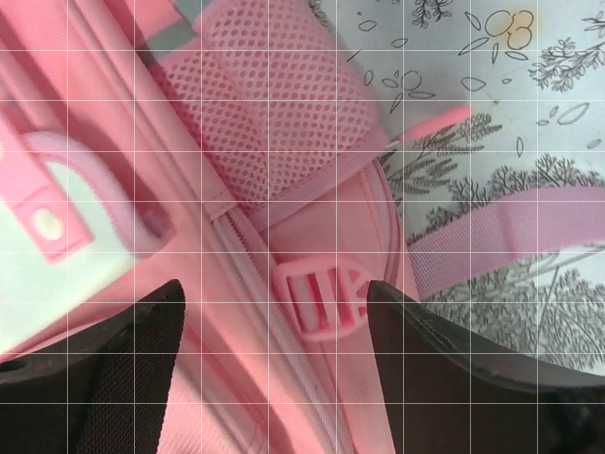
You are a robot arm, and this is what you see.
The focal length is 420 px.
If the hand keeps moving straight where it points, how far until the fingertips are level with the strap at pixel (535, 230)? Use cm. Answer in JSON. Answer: {"result_cm": 3.1}
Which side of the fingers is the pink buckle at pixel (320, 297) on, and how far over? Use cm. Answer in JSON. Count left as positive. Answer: {"left_cm": -1.7}
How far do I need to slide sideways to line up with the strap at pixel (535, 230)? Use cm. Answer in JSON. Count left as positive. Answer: {"left_cm": -10.5}
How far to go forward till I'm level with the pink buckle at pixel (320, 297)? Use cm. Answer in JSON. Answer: {"result_cm": 0.8}
